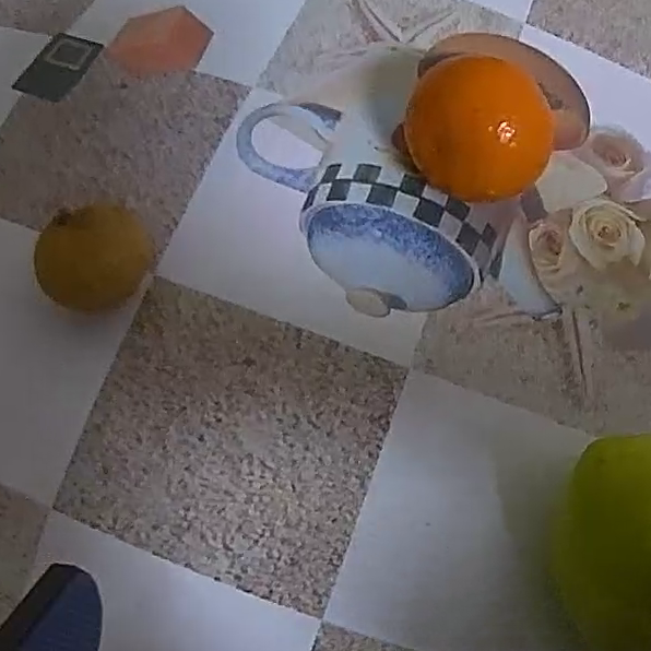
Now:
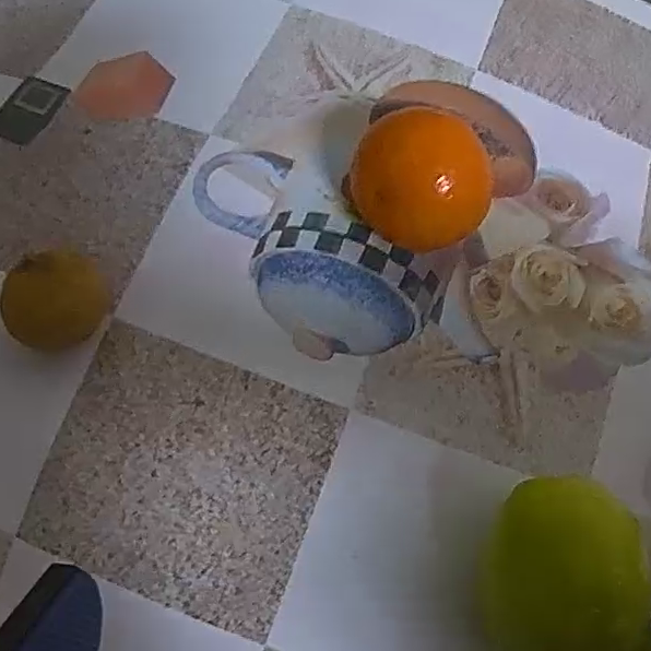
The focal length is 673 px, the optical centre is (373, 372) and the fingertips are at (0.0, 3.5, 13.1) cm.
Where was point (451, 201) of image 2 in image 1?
[513, 148]
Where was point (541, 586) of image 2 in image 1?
[611, 551]
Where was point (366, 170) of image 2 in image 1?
[422, 118]
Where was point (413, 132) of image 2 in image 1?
[471, 79]
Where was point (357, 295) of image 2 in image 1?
[413, 249]
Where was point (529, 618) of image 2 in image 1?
[599, 586]
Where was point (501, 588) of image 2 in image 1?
[571, 554]
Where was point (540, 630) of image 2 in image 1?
[610, 599]
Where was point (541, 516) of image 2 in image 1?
[612, 477]
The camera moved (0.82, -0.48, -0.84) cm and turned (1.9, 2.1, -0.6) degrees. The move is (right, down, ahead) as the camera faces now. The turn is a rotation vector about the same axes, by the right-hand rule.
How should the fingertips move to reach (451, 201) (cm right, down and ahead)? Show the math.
Match in image 1: (513, 148)
Lens distortion: too large to triangulate
Depth ≈ 15.7 cm
Right of the camera = (x - centre x) × depth / focal length = (451 - 373) × 15.7 / 673 = 1.8 cm
Down from the camera = (y - centre y) × depth / focal length = (201 - 372) × 15.7 / 673 = -4.0 cm
From the fingertips = (right, down, depth) - fingertips = (1.8, -4.0, 15.7) - (0.0, 3.5, 13.1) = (1.8, -7.5, 2.6) cm
Between the fingers? no
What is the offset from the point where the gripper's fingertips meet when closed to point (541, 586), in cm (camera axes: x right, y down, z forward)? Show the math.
Match in image 1: (611, 551)
Lens distortion: too large to triangulate
Depth ≈ 12.9 cm
Right of the camera ≈ 3.4 cm
Down from the camera ≈ 4.3 cm
From the fingertips = (right, down, depth) - fingertips = (3.4, 4.3, 12.9) - (0.0, 3.5, 13.1) = (3.4, 0.8, -0.2) cm
Between the fingers? maybe
